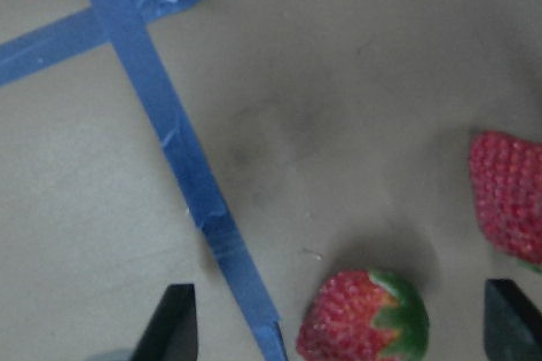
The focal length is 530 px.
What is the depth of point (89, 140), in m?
0.15
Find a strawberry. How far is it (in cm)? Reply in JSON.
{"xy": [362, 331], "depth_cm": 14.0}
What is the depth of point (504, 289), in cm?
14.1
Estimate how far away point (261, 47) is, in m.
0.14
